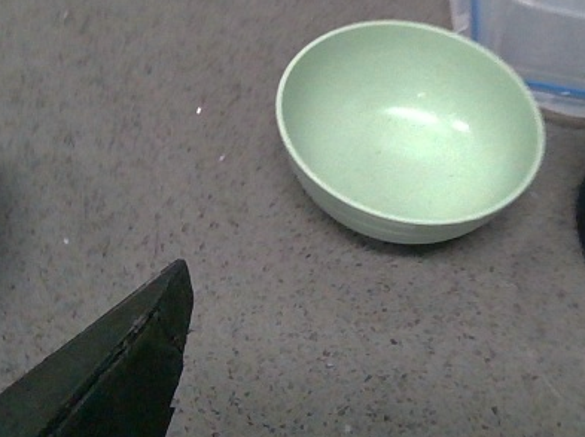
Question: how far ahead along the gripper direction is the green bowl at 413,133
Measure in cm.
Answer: 23.9cm

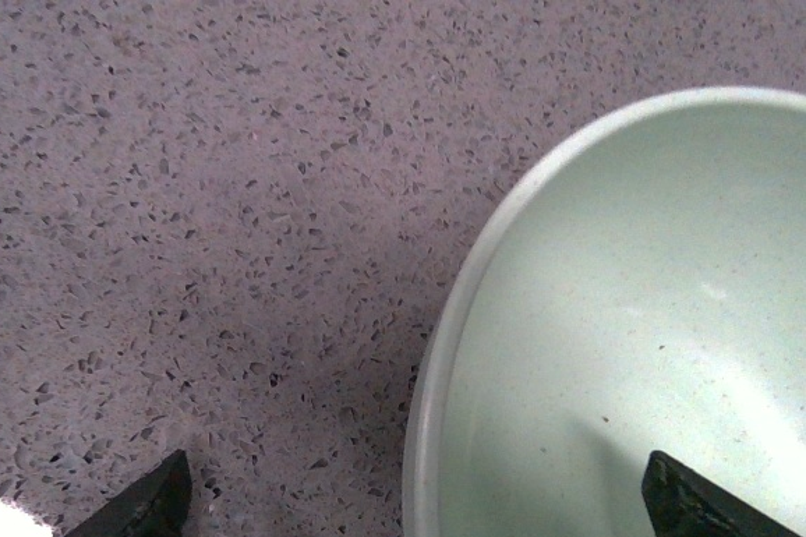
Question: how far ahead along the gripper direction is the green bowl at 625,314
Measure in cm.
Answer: 3.7cm

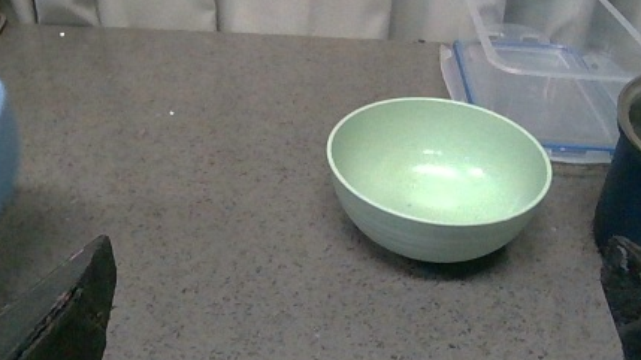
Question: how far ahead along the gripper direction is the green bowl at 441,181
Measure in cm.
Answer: 26.7cm

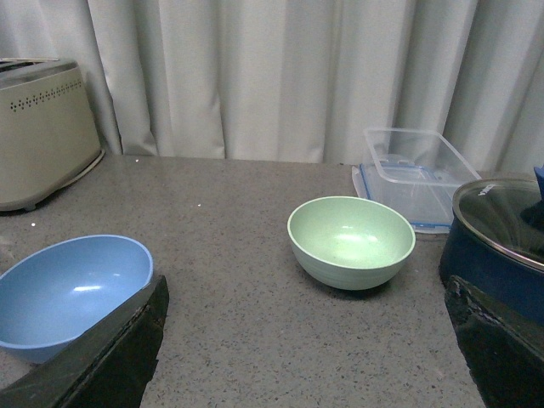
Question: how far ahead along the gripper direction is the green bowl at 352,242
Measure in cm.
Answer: 26.9cm

